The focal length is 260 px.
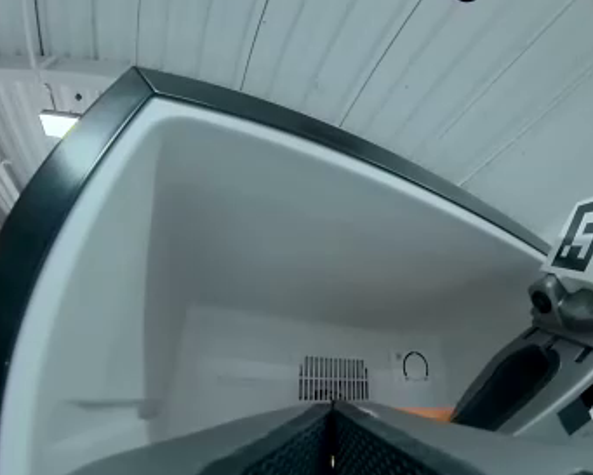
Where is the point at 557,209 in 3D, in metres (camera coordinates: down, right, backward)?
(-0.435, 2.928, -2.181)

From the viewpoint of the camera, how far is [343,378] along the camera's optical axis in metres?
0.260

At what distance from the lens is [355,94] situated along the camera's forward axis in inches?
65.73

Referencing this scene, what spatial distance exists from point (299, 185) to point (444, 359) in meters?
0.331

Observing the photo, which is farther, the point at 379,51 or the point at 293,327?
the point at 379,51

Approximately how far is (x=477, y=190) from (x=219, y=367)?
2756 mm

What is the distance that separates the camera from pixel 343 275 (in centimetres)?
19.8

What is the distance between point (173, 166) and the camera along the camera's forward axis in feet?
0.372

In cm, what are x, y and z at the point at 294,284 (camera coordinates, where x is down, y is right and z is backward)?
(3.8, -0.2, -21.2)

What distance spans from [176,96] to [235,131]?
0.100 ft

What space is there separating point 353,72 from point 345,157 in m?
1.779

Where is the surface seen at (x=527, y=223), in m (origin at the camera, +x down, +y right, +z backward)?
(-0.260, 2.727, -2.464)

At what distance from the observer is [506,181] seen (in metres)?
2.058

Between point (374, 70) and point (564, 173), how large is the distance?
2.117 metres

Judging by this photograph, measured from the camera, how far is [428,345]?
0.316 metres

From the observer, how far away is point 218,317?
0.251 m

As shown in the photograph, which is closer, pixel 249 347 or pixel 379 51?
pixel 249 347

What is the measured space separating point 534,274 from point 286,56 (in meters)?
1.778

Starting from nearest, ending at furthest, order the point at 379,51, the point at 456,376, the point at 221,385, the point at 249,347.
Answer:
the point at 221,385 < the point at 249,347 < the point at 456,376 < the point at 379,51

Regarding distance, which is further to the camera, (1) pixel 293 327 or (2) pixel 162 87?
(1) pixel 293 327

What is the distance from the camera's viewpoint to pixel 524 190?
2.092 meters

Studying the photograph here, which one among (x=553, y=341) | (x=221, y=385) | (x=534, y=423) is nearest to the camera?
(x=534, y=423)

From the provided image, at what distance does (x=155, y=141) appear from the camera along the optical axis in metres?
0.099
